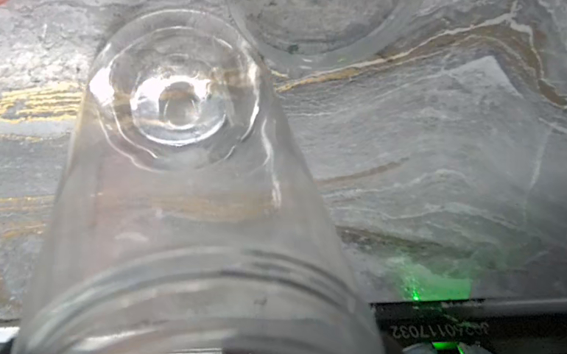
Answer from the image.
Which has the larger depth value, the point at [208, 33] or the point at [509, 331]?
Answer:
The point at [509, 331].
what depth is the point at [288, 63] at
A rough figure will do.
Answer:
17 centimetres.
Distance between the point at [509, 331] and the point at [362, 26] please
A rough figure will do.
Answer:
16 centimetres.
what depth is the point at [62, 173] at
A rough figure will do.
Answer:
18 centimetres.
